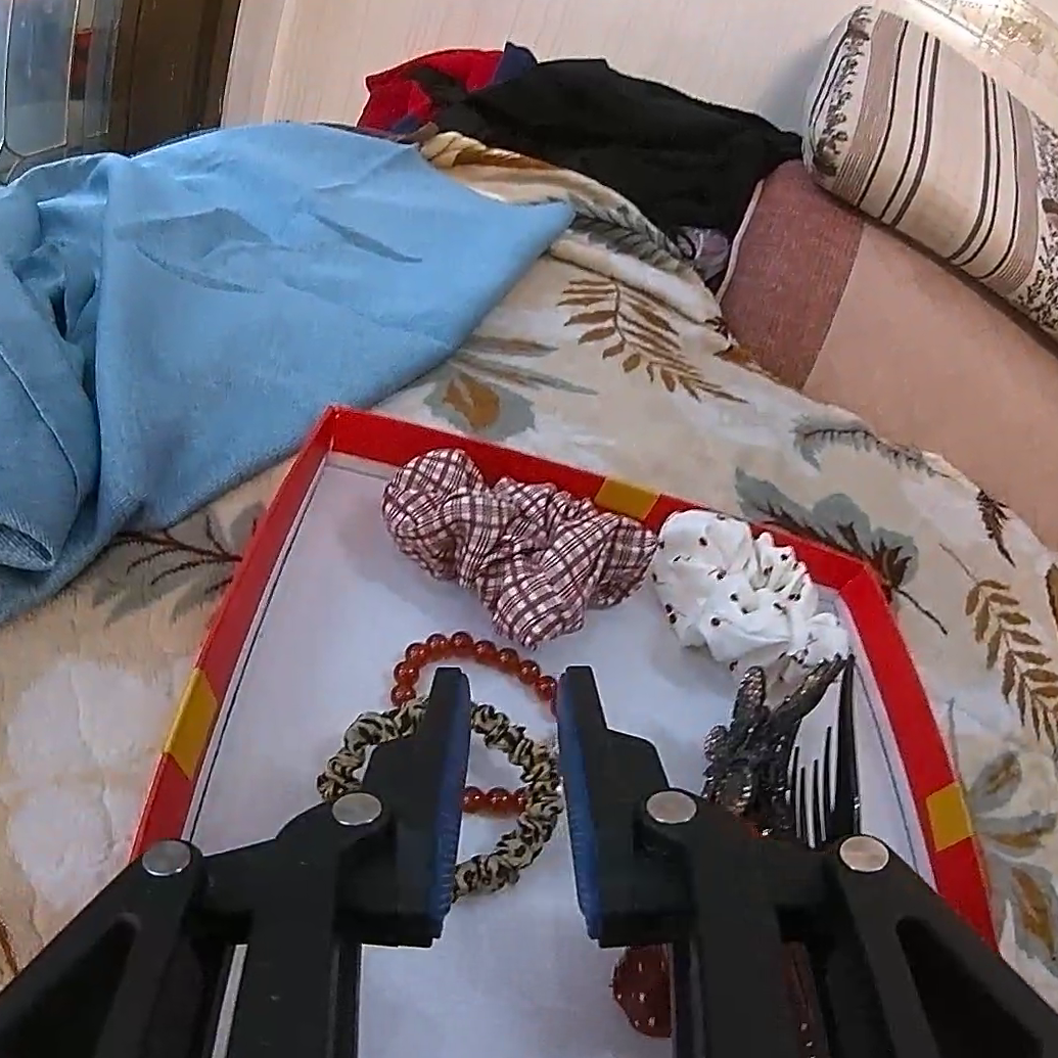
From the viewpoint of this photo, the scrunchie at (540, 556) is 7.5 inches away.
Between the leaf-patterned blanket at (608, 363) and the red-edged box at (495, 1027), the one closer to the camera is the red-edged box.
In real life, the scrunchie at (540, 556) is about 3.7 inches long.
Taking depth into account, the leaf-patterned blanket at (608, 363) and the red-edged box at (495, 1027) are 14.7 inches apart.
